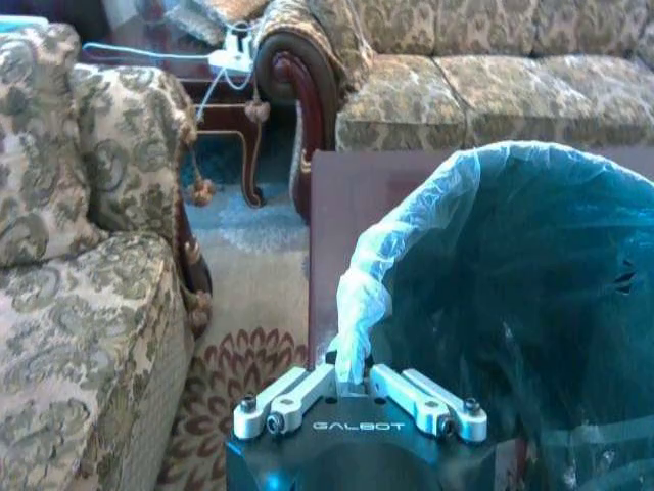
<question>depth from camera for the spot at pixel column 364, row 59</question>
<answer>Around 141.8 cm</answer>
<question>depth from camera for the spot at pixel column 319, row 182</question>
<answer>Around 85.8 cm</answer>
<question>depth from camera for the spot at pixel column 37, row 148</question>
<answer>Around 69.7 cm</answer>
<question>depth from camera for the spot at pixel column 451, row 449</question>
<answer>Around 11.1 cm</answer>
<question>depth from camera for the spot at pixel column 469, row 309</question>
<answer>Around 26.4 cm</answer>
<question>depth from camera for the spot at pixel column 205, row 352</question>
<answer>Around 114.6 cm</answer>
